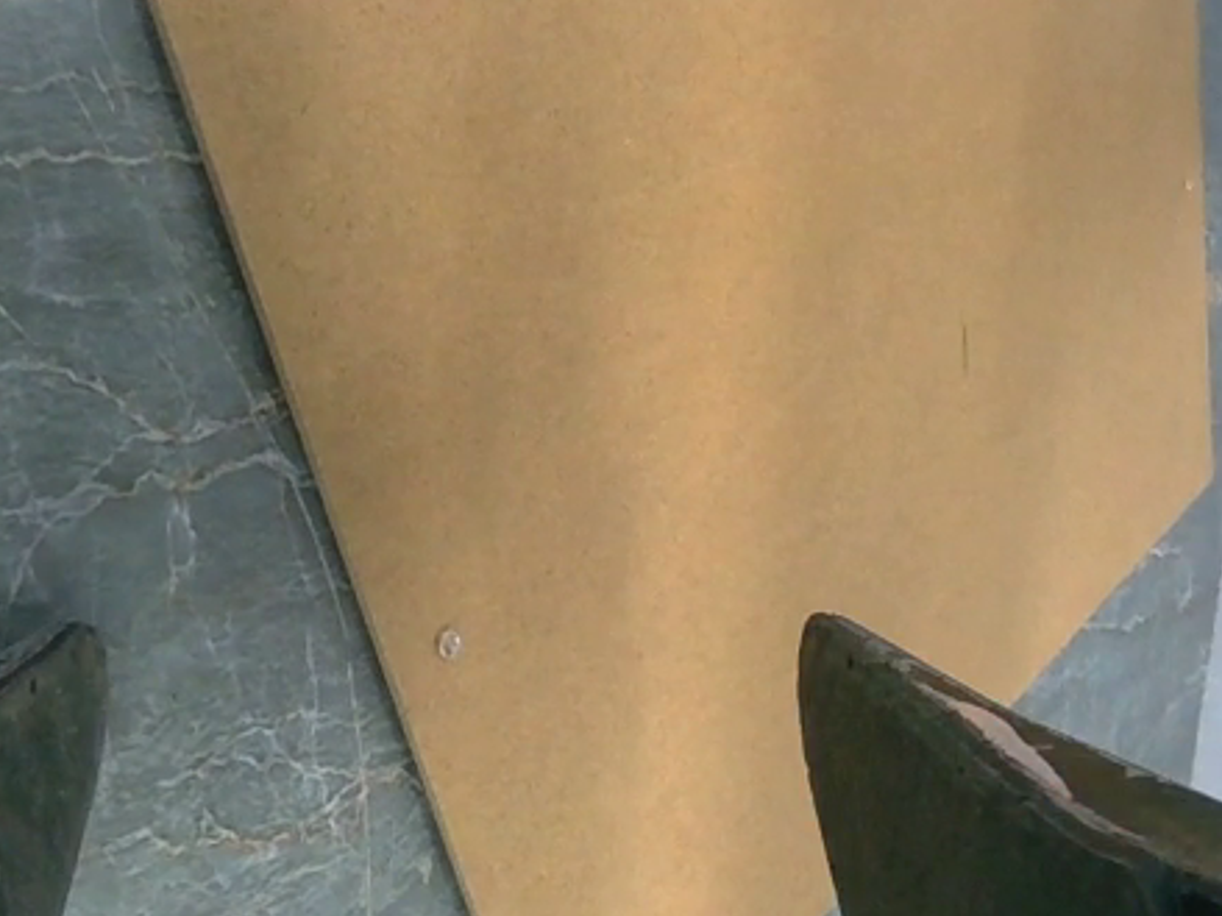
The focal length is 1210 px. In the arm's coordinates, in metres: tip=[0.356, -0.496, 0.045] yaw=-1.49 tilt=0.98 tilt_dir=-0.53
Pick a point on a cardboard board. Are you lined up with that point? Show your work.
Cardboard board: pixel (700, 115)
Going straight down, the gripper lands at: (306, 610)
Gap right in the picture ≈ 0.079 m
Gap up in the picture ≈ 0.077 m
Picture right, in the arm's axes = (cos(yaw), sin(yaw)) = (cos(-1.49), sin(-1.49)) = (0.081, -0.997)
Picture up, in the arm's axes = (-sin(yaw), cos(yaw)) = (0.997, 0.081)
Move = gap right × picture right + gap up × picture up = 0.079 × (0.081, -0.997) + 0.077 × (0.997, 0.081) = (0.083, -0.073) m
Goal = tip + move = (0.356, -0.496) + (0.083, -0.073) = (0.439, -0.569) m
Length of the move = √(0.083² + (-0.073)²) = 0.111 m
Lined up (within 0.02 m)? 0.111 ≥ 0.02, so no
